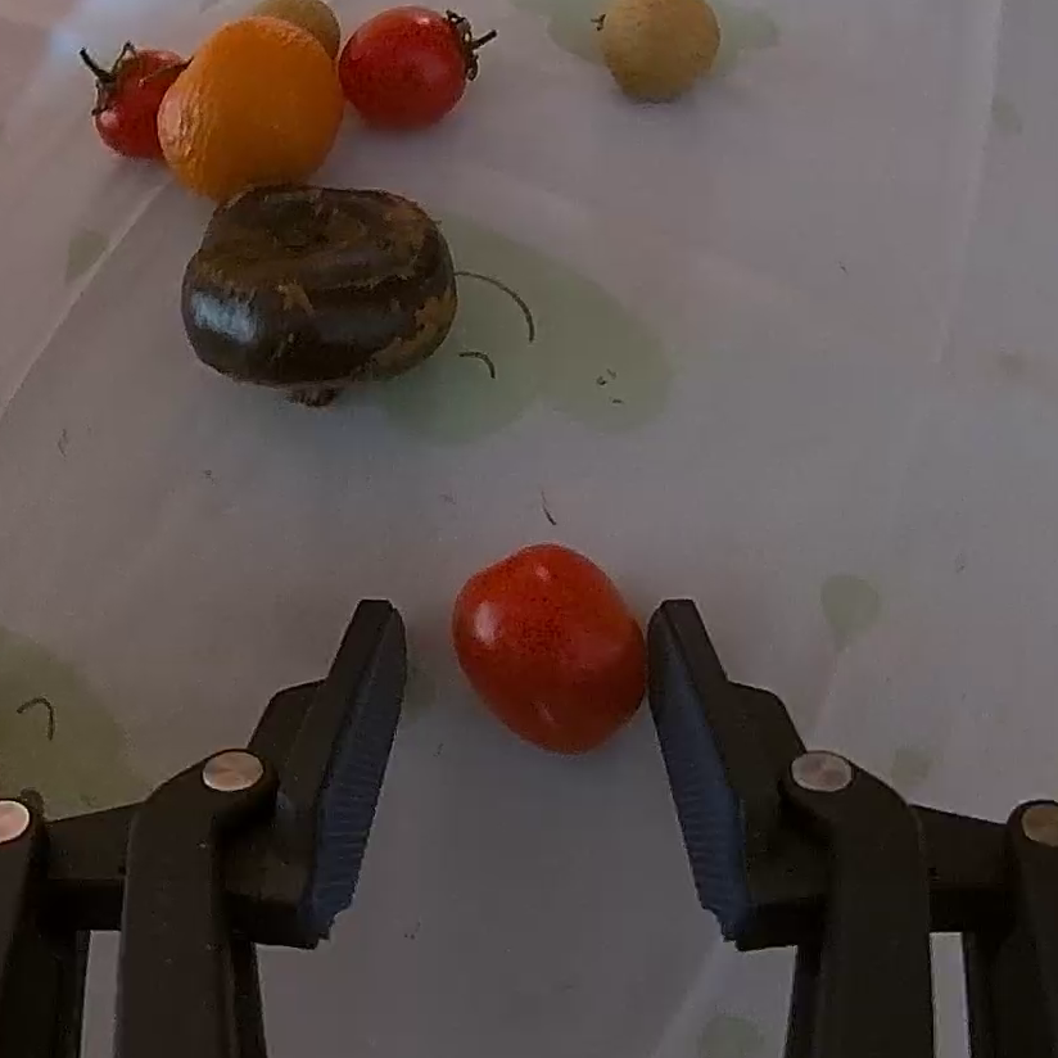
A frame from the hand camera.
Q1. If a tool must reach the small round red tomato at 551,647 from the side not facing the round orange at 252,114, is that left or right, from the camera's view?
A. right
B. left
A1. A. right

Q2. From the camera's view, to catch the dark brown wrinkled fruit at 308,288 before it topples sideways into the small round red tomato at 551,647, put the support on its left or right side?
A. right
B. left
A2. A. right

